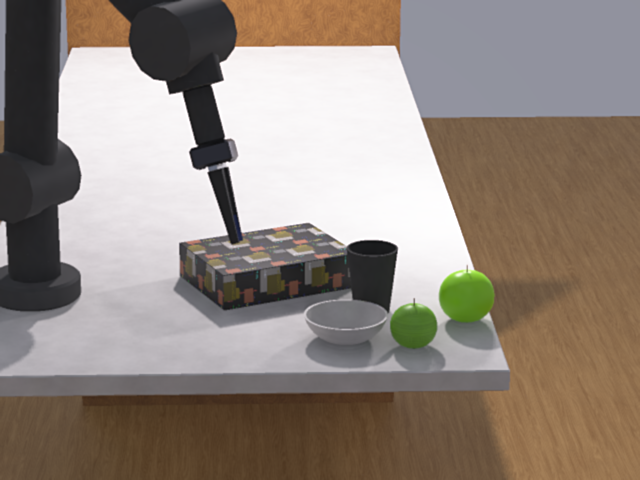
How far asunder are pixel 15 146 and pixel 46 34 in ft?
0.554

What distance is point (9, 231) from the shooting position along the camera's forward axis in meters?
2.605

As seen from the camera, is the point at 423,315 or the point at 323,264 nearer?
the point at 423,315

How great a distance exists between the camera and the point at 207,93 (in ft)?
7.919

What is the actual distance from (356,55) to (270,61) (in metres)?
0.204

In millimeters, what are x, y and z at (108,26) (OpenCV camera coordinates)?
(-489, -493, 4200)

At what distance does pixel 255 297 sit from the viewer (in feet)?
8.617

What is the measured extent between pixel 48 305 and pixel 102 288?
11.6cm

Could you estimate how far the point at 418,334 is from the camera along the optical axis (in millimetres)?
2444

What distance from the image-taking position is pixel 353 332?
244.9 centimetres

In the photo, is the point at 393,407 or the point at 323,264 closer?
the point at 323,264

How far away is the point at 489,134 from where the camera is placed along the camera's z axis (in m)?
6.905

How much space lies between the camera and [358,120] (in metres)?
3.608

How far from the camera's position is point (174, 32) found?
93.04 inches

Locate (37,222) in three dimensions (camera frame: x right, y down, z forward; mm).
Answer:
(-402, -25, 2588)

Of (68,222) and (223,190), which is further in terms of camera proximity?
(68,222)

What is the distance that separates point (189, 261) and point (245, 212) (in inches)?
14.10

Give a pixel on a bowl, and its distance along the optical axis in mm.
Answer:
(345, 321), 2545 mm
